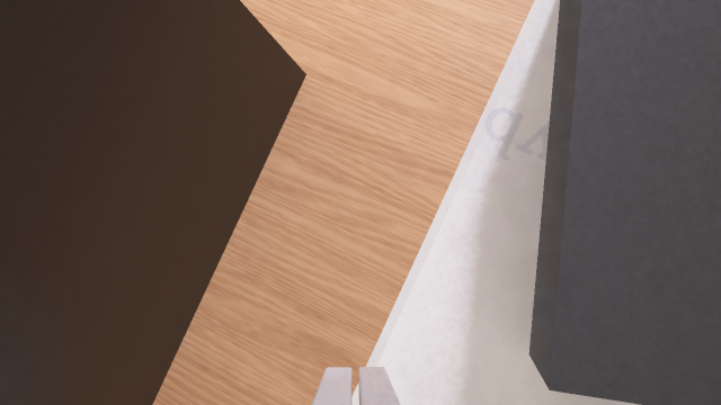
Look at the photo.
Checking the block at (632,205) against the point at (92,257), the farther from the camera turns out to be the point at (92,257).
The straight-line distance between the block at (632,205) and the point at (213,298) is 32.0 inches.
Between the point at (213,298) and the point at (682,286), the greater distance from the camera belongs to the point at (213,298).
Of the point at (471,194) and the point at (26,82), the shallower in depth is the point at (471,194).
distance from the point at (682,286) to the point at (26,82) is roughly 17.6 inches
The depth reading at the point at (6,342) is 19.7 inches.
